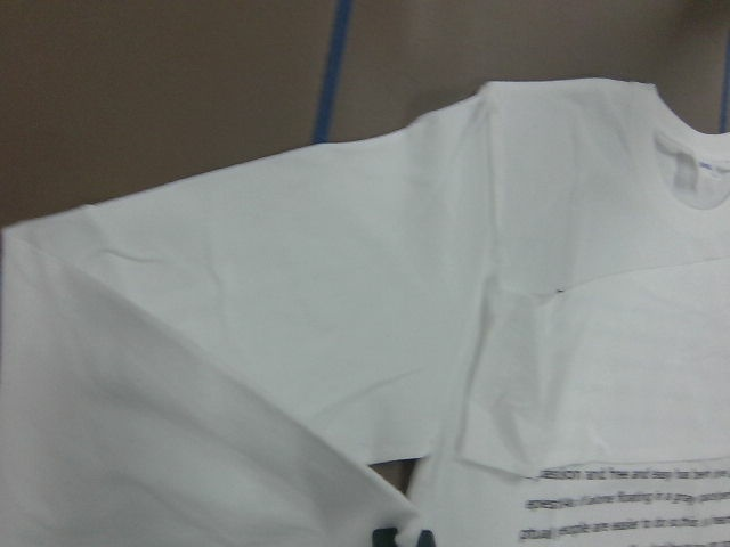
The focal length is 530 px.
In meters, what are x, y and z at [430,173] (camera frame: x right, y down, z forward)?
(0.043, -0.068, 0.351)

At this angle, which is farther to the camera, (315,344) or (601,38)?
(601,38)

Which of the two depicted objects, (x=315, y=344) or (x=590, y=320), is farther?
(x=590, y=320)

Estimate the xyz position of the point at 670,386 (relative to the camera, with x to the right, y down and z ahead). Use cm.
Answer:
(21.9, 7.9, 38.0)

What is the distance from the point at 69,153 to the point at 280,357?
0.153 m

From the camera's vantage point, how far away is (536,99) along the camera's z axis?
15.95 inches

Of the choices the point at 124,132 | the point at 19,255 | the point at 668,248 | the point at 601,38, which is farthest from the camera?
the point at 601,38

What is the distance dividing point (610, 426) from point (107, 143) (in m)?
0.353

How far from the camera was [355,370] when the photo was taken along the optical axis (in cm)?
30.4

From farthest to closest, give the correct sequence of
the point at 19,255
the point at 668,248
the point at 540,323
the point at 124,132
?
the point at 668,248, the point at 540,323, the point at 124,132, the point at 19,255

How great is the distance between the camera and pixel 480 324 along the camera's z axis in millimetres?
338

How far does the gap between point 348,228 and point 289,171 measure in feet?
0.163

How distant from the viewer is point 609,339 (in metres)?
0.371

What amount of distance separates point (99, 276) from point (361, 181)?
6.27 inches

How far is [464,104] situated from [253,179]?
0.163 m

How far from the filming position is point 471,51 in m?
0.393

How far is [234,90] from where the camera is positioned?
0.313m

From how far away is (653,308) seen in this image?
15.40 inches

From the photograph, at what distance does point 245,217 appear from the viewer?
0.306 metres

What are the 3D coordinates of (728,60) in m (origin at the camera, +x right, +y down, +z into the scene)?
(0.378, -0.225, 0.549)

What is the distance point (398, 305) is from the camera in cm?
32.3

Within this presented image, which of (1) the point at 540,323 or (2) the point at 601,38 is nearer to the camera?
(1) the point at 540,323

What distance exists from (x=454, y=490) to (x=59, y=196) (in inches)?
10.51
